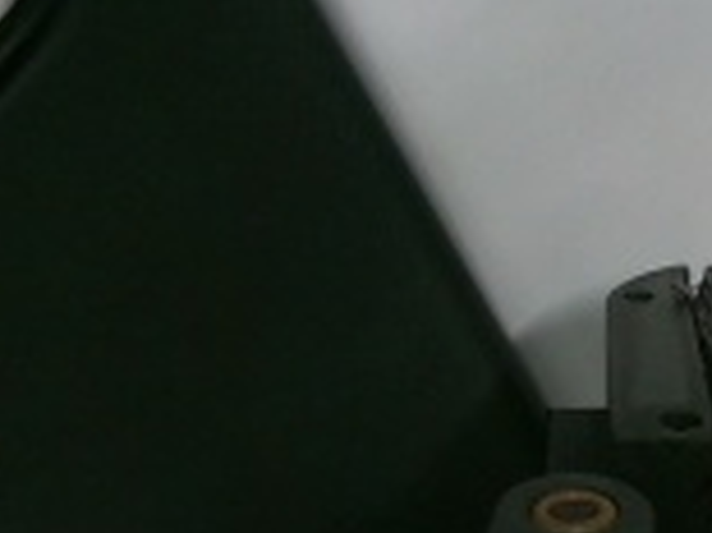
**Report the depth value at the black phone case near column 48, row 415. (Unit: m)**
0.102m.

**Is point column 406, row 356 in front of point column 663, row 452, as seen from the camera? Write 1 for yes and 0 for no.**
0

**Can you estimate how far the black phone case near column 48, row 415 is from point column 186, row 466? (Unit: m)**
0.014m.

